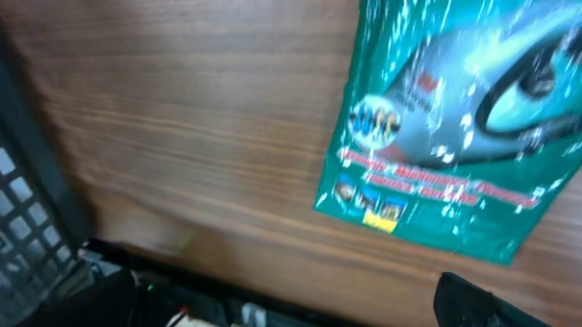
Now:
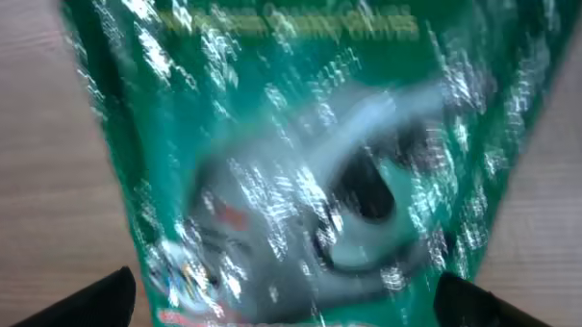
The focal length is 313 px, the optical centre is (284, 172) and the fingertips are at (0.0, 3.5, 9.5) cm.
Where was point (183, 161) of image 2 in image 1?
[410, 38]
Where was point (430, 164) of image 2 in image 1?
out of view
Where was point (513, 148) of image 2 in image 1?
out of view
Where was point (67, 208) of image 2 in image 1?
[298, 68]
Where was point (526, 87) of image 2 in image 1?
out of view
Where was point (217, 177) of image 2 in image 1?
[429, 53]
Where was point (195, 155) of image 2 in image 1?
[421, 36]
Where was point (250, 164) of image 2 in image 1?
[454, 47]
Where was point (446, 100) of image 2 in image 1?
out of view
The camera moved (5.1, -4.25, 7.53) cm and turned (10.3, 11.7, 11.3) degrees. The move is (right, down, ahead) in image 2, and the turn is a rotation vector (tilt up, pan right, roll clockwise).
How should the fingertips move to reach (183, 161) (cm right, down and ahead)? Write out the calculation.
Same point in image 1: (410, 38)
Lens distortion: small
With the camera's turn undone = (410, 38) rotated by (-10.3, -11.7, -11.3) degrees = (316, 92)
Shift in x = 316 - 183 = 133 px
Pixels from centre = 316 - 284 = 32 px
Depth = (focal length * move right - pixels from centre * move ahead) / shift = (313 * 5.1 - 32 * 7.53) / 133 = (1596.3 - 240.96) / 133 = 1355.34 / 133 = 10.2 cm
Right of the camera = (x - centre x) * depth / focal length = (183 - 284) * 10.2 / 313 = -3.3 cm
Down from the camera = (y - centre y) * depth / focal length = (161 - 172) * 10.2 / 313 = -0.4 cm
From the fingertips = (right, down, depth) - fingertips = (-3.3, -0.4, 10.2) - (0.0, 3.5, 9.5) = (-3.3, -3.9, 0.7) cm
Between the fingers? no
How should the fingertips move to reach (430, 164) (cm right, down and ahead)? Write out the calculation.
Same point in image 1: out of view, so can't triangulate
Depth ≈ 9.3 cm
Right of the camera = (x - centre x) * depth / focal length = (430 - 284) * 9.3 / 313 = 4.3 cm
Down from the camera = (y - centre y) * depth / focal length = (164 - 172) * 9.3 / 313 = -0.2 cm
From the fingertips = (right, down, depth) - fingertips = (4.3, -0.2, 9.3) - (0.0, 3.5, 9.5) = (4.3, -3.7, -0.2) cm
Between the fingers? no
